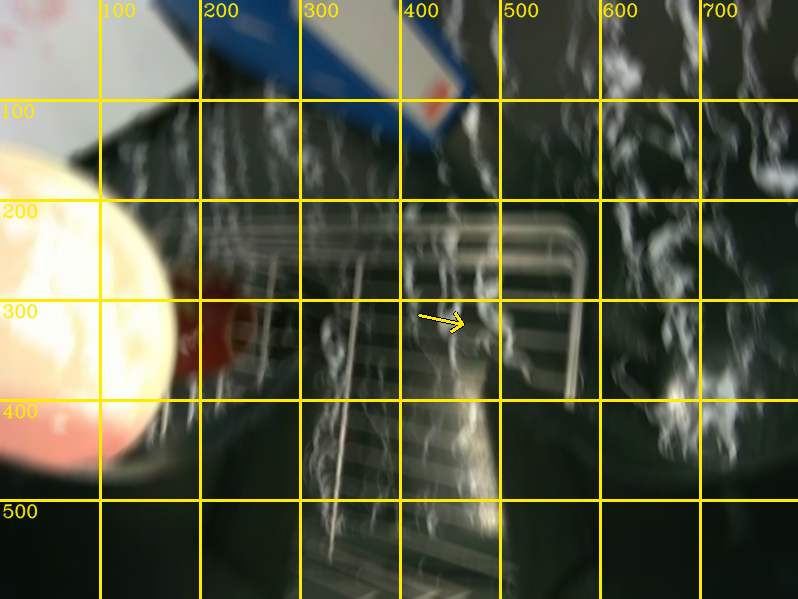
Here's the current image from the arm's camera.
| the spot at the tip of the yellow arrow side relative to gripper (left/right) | right |
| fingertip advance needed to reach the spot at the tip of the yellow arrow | 0.184 m |
